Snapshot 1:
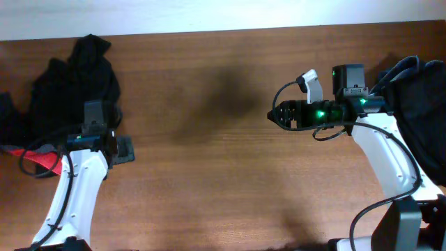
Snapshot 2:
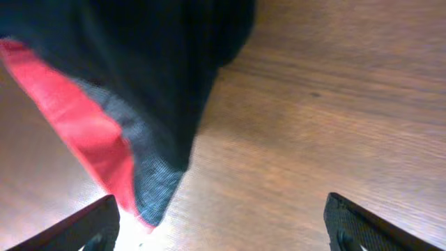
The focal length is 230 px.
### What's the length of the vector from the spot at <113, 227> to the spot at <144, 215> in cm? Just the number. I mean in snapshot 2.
4.7

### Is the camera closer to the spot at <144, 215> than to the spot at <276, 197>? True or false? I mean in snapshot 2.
True.

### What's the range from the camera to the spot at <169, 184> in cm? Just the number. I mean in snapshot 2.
13.1

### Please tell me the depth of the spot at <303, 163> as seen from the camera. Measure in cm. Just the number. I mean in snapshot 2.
18.3

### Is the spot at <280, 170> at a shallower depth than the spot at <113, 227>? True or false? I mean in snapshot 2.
False.

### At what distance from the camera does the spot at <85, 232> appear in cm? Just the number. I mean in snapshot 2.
7.3

